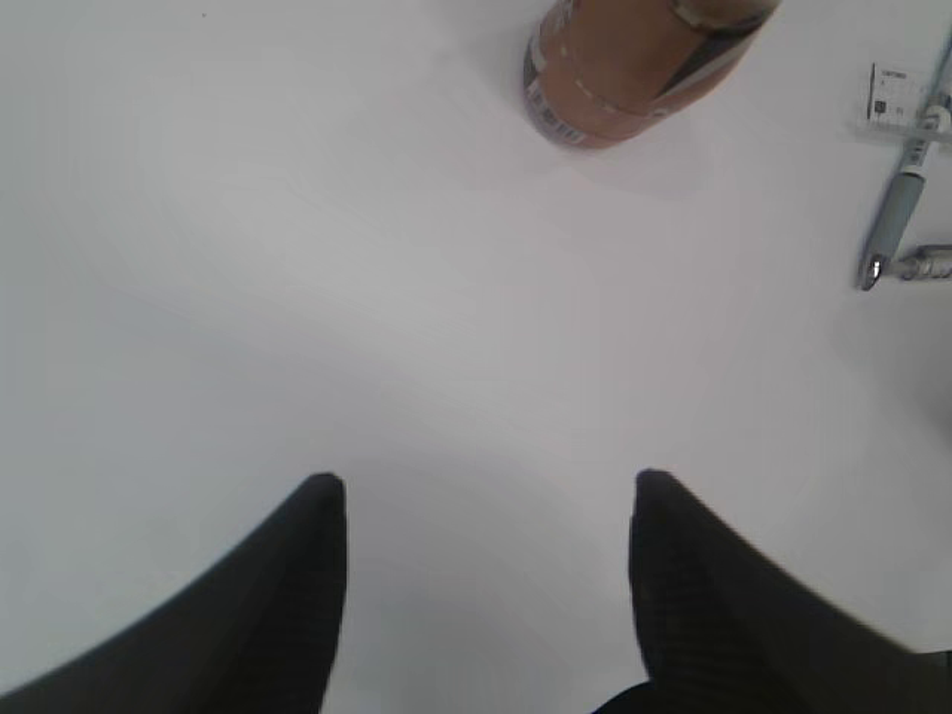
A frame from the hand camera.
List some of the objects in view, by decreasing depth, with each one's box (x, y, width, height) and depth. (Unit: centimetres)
- gray pen: [860, 37, 92, 253], 32.9 cm
- brown jar: [524, 0, 255, 147], 23.5 cm

